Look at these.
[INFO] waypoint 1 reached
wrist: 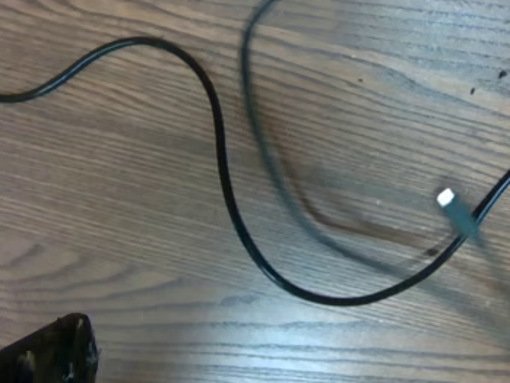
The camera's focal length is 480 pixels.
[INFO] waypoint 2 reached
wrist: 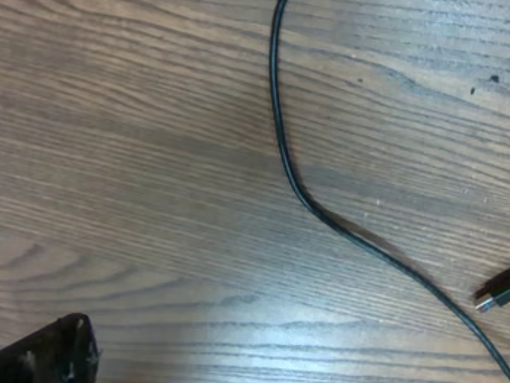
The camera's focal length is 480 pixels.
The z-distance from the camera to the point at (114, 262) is 32 centimetres.
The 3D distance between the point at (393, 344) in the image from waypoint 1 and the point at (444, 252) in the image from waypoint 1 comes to 7 centimetres.
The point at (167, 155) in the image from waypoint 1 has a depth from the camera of 30 centimetres.
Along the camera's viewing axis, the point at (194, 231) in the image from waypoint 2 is 31 centimetres out.
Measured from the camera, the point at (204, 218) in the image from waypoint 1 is 31 centimetres away.
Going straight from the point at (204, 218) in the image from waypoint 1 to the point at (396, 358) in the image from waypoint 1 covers 16 centimetres.
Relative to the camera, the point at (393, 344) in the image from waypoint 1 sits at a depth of 31 centimetres.
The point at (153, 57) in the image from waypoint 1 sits 28 centimetres from the camera.
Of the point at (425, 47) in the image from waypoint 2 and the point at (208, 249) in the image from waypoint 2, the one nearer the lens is the point at (425, 47) in the image from waypoint 2.
